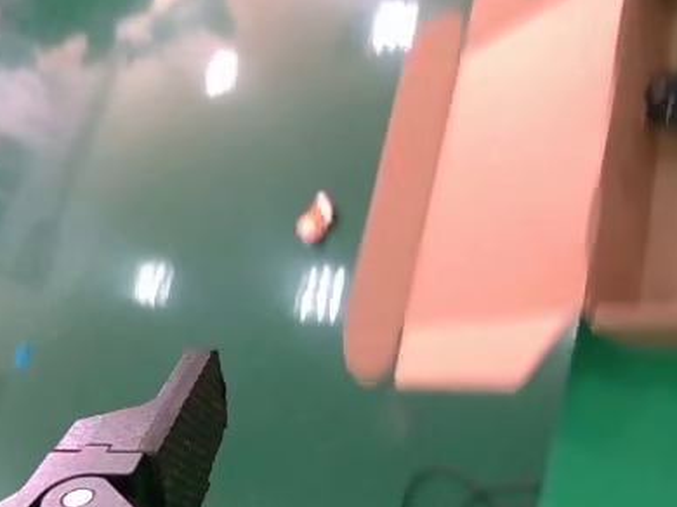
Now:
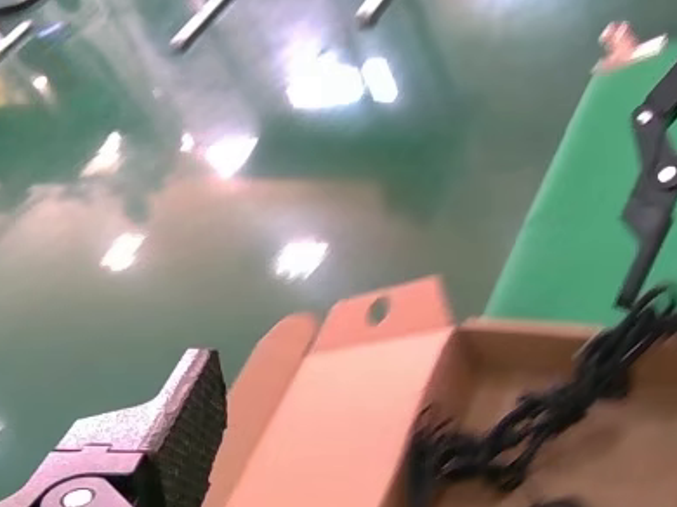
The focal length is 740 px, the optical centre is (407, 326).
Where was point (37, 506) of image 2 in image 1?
on the gripper
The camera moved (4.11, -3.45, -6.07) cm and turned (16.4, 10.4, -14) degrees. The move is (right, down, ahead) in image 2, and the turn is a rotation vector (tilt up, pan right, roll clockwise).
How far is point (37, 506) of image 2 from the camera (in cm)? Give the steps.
Match in image 1: it moves with the camera, so can't triangulate
Estimated depth ~ 11.0 cm
